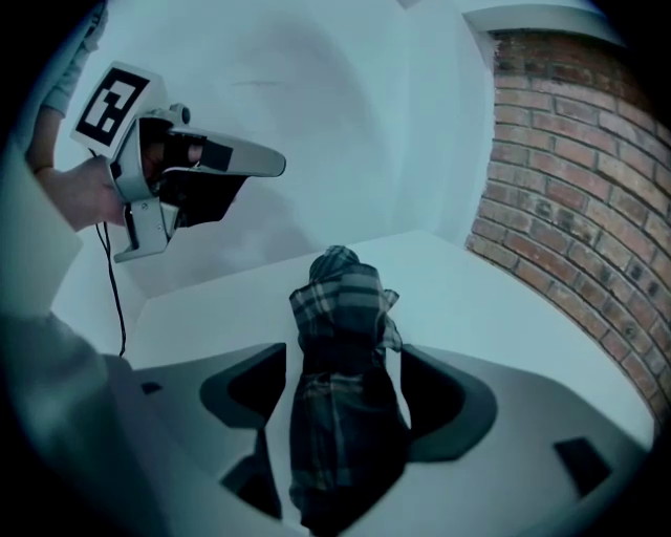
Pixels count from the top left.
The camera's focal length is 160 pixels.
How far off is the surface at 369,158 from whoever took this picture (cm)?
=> roughly 33.8 cm
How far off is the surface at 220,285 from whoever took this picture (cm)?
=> roughly 20.5 cm
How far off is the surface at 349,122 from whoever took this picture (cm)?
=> roughly 27.1 cm
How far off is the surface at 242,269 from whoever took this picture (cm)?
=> roughly 32.7 cm
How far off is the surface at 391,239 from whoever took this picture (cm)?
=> roughly 33.2 cm
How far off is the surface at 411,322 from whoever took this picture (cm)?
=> roughly 16.3 cm
